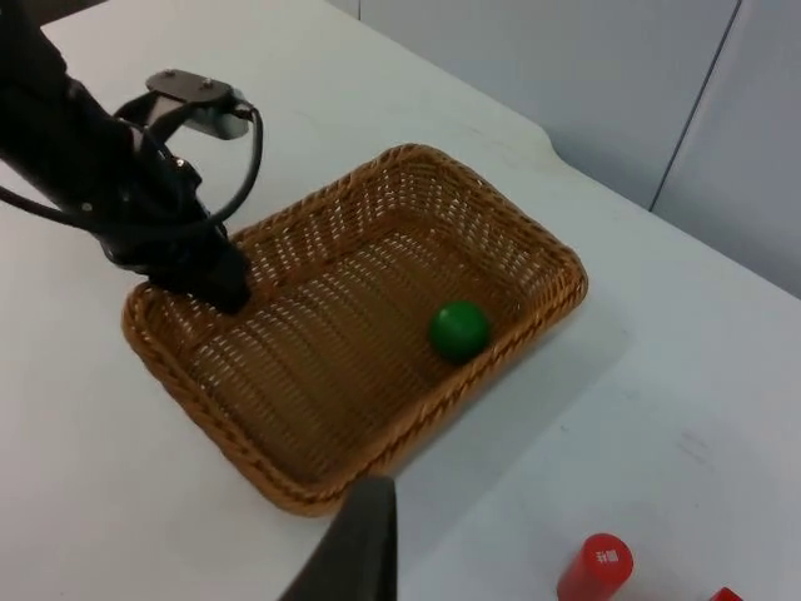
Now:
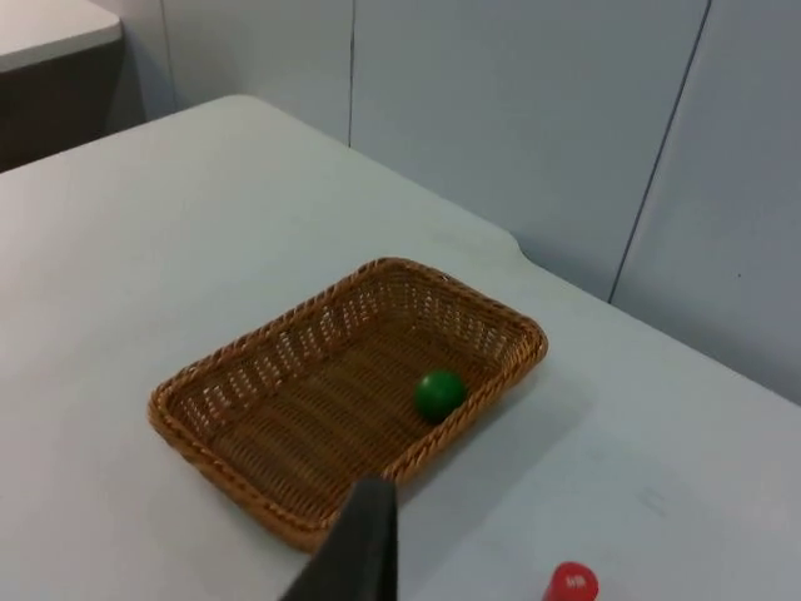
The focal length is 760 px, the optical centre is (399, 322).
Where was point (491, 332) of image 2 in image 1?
[522, 255]
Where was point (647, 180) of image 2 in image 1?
[707, 72]
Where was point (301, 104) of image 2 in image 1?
out of view
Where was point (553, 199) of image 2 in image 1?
[594, 91]
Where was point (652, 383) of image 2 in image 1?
[696, 309]
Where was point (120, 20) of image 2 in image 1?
out of view
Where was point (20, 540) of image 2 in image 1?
out of view
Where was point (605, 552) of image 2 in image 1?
[637, 506]
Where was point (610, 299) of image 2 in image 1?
[652, 207]
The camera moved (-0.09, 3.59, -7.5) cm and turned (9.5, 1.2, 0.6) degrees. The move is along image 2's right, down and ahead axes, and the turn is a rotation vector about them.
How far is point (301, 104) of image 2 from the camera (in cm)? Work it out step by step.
In image 1: out of view, so can't triangulate
Depth by eye ≈ 105.8 cm
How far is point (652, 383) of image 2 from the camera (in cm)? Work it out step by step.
In image 1: (696, 309)
Lens distortion: small
Corrected for the turn = (696, 309) rotated by (-9.5, -1.2, -0.6) degrees = (681, 432)
Shift in y = 432 − 383 = 49 px
Pixels from centre = 432 − 322 = 110 px
Depth = (focal length × move down − pixels from centre × move ahead) ÷ shift = (760 × 3.59 − 110 × (-7.5)) ÷ 49 = (2728.4 − (-825)) ÷ 49 = 3553.4 ÷ 49 = 72.5 cm
